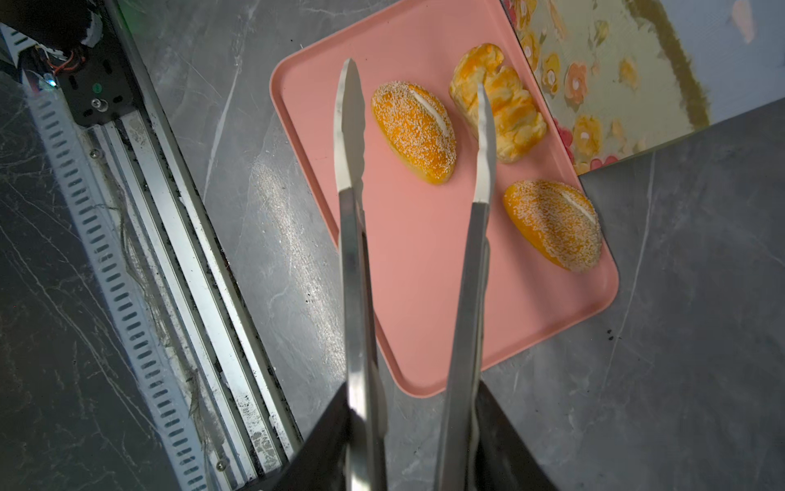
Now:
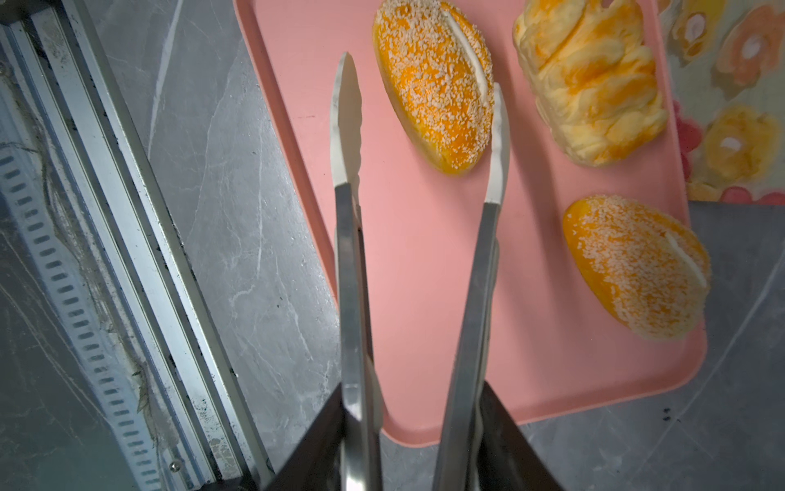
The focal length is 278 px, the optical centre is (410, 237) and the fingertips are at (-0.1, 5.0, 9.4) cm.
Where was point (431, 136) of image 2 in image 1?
[417, 162]
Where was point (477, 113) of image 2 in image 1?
[442, 142]
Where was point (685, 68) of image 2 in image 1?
[554, 98]
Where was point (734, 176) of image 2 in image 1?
[591, 153]
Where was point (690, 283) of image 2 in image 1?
[582, 220]
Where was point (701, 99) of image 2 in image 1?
[565, 114]
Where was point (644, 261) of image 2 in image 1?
[551, 210]
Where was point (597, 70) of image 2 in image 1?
[499, 105]
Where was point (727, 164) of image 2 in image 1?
[586, 147]
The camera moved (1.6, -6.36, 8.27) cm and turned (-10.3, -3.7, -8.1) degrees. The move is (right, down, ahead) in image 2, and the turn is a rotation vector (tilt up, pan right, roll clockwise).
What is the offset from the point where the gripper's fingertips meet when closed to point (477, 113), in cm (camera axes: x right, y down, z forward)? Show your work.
In image 1: (442, 142)
Lens distortion: small, but non-square pixels can throw off triangulation
Estimated depth ≈ 16.4 cm
Right of the camera ≈ 3.9 cm
Down from the camera ≈ -6.9 cm
Offset = (right, down, depth) - fingertips = (3.9, -6.9, 16.4) - (-0.1, 5.0, 9.4) = (4.0, -11.9, 7.0) cm
Between the fingers? no
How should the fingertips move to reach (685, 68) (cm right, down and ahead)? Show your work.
In image 1: (554, 98)
Lens distortion: small, but non-square pixels can throw off triangulation
Estimated depth ≈ 17.9 cm
Right of the camera ≈ 17.8 cm
Down from the camera ≈ -10.4 cm
Offset = (right, down, depth) - fingertips = (17.8, -10.4, 17.9) - (-0.1, 5.0, 9.4) = (17.9, -15.4, 8.5) cm
Between the fingers? no
